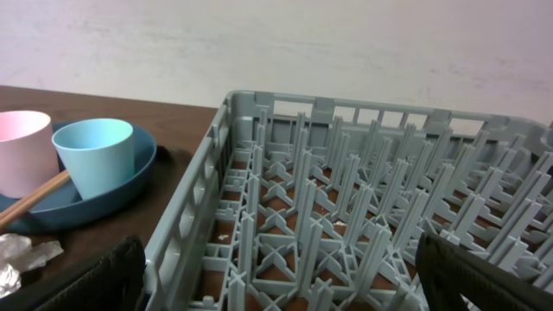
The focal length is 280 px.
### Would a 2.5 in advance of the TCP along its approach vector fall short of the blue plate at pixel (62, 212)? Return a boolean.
True

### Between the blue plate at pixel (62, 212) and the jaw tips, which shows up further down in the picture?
The jaw tips.

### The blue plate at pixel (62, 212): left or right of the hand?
Left.

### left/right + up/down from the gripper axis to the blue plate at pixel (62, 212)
Left by 7.9 in / down by 3.4 in.

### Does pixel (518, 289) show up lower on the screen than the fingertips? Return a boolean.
True.

